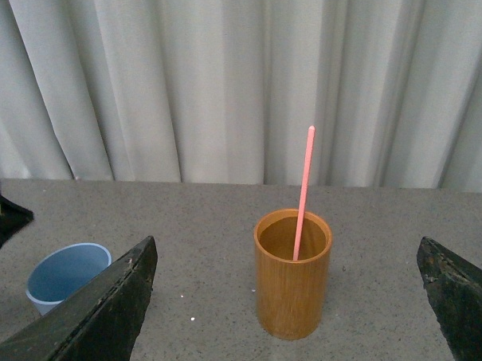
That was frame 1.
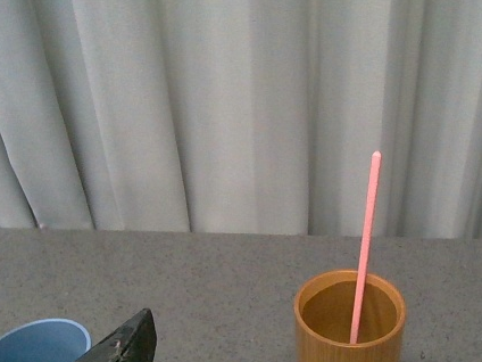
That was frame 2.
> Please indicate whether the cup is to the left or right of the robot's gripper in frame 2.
Left
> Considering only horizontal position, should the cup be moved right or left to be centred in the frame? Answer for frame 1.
Right
